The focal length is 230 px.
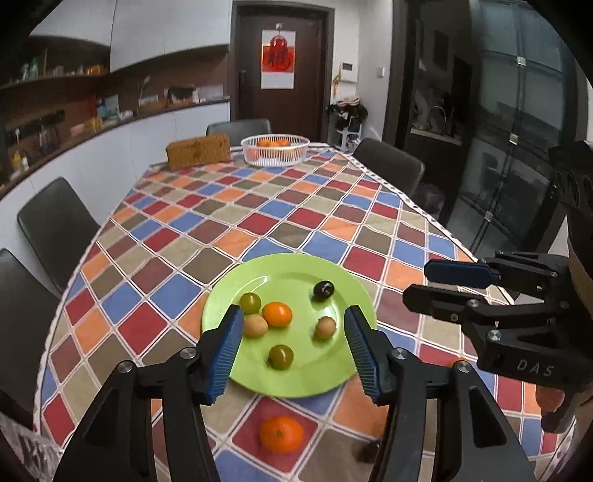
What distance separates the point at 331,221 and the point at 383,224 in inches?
4.72

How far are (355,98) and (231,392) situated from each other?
2.383 metres

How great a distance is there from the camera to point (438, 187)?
2135mm

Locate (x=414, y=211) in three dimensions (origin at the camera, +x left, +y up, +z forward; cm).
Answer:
(-32.6, 11.0, 55.2)

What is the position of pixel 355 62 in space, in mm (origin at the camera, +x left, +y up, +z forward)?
(-618, 1914, 1647)

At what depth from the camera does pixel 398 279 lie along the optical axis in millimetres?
355

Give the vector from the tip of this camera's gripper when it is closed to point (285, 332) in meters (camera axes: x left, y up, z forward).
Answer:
(0.011, -0.065, 0.142)

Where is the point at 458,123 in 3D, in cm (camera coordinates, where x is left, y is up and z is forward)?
(-224.7, 175.8, 213.9)

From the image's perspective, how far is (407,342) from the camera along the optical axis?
0.860ft

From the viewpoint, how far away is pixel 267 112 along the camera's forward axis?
200.8 cm

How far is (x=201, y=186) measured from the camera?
2.079 ft

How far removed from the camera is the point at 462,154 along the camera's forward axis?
105.5 cm

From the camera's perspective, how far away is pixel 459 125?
2.134 meters

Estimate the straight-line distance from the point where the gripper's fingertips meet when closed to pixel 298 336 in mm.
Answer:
155

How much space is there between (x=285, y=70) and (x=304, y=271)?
7.625ft

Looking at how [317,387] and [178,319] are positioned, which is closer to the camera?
[317,387]

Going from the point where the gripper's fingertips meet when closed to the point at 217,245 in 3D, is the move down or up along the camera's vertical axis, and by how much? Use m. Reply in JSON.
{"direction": "up", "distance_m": 0.047}

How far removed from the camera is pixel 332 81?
177.7 centimetres

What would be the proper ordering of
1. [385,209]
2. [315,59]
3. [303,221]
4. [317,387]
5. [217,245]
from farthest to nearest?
1. [315,59]
2. [385,209]
3. [303,221]
4. [217,245]
5. [317,387]

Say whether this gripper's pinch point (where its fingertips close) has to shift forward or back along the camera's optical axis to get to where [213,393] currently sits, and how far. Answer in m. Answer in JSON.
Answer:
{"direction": "back", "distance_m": 0.061}

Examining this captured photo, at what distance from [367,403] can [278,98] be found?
245.8 cm

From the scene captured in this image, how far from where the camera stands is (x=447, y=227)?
1.346 m

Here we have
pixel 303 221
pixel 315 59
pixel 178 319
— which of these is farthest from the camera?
pixel 315 59

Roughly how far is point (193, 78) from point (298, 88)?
1065 mm

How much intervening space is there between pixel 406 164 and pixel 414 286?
0.662 m

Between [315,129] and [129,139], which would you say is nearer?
[129,139]

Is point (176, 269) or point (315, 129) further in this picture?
point (315, 129)
